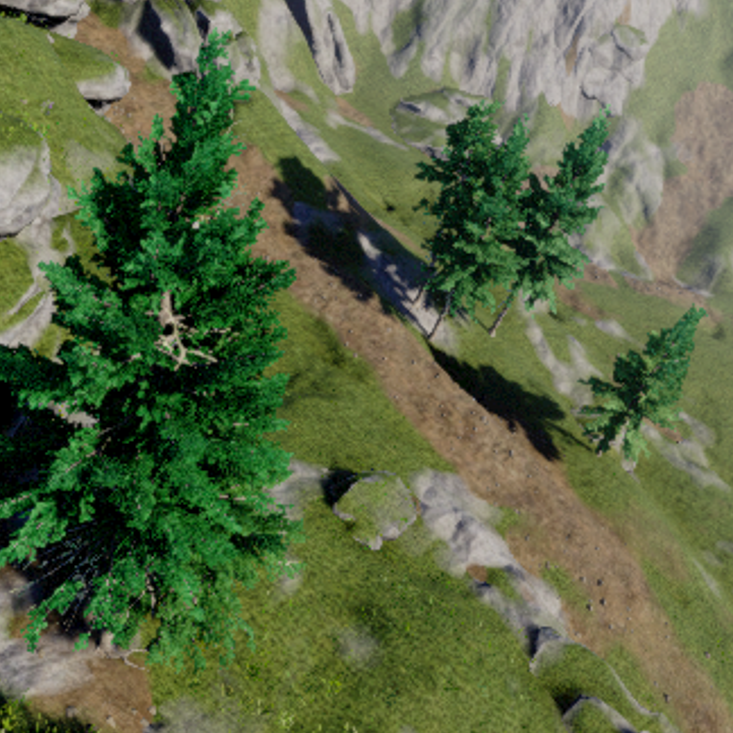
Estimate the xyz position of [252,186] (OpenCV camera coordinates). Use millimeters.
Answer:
(-6579, -10529, 40858)

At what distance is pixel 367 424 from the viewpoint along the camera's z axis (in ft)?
106

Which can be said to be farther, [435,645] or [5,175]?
[435,645]

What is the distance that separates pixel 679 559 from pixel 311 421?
66.3 feet

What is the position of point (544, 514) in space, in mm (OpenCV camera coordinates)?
(8157, 6566, 34101)

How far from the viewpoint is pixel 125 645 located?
15241mm

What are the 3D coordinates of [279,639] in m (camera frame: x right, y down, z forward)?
(-2.41, 7.40, 21.20)

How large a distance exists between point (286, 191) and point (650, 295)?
126 feet

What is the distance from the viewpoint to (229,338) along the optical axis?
1329 cm

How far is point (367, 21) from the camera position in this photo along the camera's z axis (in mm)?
69720

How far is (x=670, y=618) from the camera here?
108 feet

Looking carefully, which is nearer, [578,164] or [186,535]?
[186,535]

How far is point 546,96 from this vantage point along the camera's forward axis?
238 ft

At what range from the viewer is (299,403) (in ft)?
103

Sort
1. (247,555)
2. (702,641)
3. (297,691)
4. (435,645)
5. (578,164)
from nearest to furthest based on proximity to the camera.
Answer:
1. (247,555)
2. (297,691)
3. (435,645)
4. (702,641)
5. (578,164)

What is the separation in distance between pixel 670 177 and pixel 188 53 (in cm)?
5578

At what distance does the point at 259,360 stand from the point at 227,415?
59.0 inches

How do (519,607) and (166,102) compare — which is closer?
(519,607)

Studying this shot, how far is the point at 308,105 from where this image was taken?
60.1 m

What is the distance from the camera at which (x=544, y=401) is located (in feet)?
138

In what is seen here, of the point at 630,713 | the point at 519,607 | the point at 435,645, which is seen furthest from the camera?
the point at 519,607

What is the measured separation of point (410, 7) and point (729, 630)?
202 feet

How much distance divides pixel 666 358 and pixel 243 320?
27.9 meters
